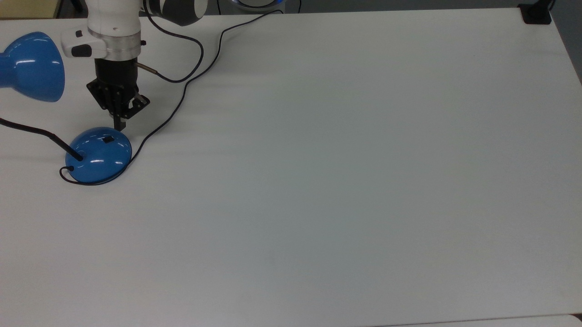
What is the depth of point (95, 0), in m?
0.640
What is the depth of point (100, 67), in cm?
72.9
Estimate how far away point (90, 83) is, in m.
0.796
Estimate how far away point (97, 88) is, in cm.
80.2
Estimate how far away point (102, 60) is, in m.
0.725
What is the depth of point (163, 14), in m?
0.731
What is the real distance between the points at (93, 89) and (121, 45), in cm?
15.5
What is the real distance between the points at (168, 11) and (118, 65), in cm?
13.2
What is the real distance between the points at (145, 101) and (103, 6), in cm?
20.0
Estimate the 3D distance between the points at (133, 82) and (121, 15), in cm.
14.2
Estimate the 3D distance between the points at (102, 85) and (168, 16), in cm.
19.2
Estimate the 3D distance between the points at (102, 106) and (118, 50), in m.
0.166
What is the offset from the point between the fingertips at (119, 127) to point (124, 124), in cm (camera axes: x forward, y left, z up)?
-1.3, -1.5, 0.5
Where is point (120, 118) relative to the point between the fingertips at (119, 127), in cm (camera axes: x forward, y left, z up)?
-3.5, -1.6, 1.6
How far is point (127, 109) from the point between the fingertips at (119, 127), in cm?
5.4
